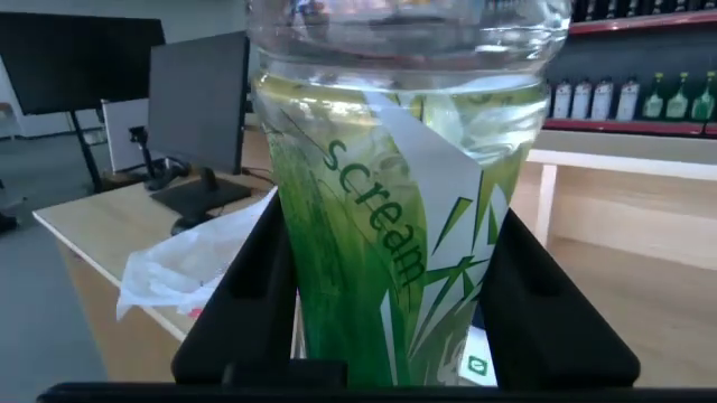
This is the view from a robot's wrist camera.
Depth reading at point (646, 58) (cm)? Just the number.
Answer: 153
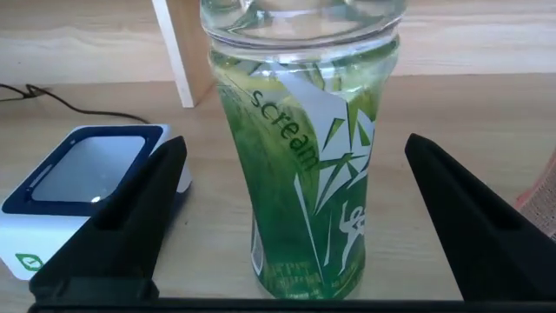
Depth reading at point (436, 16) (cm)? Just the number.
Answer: 39
